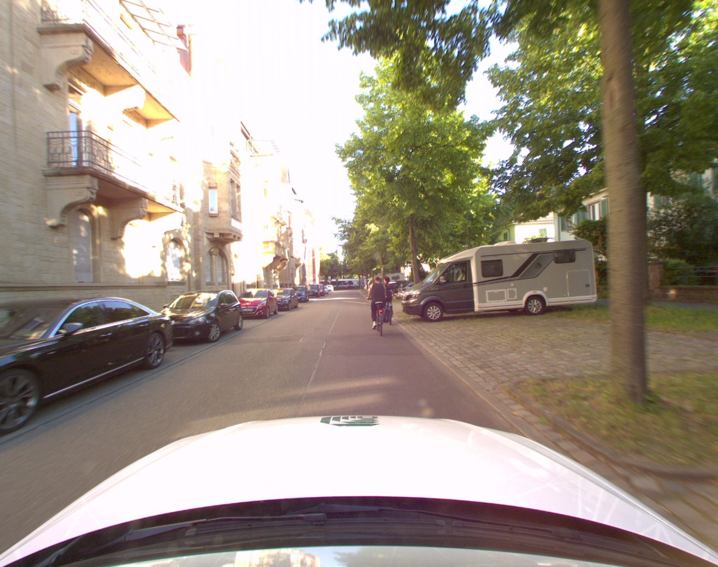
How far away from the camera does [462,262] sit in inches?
514

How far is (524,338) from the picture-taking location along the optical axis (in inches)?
341

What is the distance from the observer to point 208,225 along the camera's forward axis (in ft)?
59.8

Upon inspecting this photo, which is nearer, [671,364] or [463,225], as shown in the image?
[671,364]

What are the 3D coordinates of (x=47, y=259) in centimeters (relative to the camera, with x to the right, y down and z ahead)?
(-775, -59, 841)

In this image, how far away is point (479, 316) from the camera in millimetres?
13720

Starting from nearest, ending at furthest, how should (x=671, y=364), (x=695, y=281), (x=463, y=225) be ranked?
(x=671, y=364)
(x=695, y=281)
(x=463, y=225)

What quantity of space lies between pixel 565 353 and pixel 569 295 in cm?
712

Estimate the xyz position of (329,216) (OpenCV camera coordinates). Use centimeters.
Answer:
(-245, -535, 2837)

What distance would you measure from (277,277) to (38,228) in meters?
28.1

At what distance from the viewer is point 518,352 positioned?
23.5 ft

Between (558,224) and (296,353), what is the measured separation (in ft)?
87.8

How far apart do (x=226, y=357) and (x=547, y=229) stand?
34.7m

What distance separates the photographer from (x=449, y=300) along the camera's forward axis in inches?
511

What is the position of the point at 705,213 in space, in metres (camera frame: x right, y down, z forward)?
(15.30, -3.05, 16.24)

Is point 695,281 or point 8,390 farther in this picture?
point 695,281

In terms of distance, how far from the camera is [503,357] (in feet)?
22.4

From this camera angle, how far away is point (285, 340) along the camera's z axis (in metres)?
9.94

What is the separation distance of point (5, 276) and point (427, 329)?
10562 millimetres

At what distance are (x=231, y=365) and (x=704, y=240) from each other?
61.7 ft

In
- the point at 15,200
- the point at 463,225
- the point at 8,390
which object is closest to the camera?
the point at 8,390

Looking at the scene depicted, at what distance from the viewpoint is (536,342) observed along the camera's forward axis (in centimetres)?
792

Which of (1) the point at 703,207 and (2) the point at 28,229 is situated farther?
(1) the point at 703,207
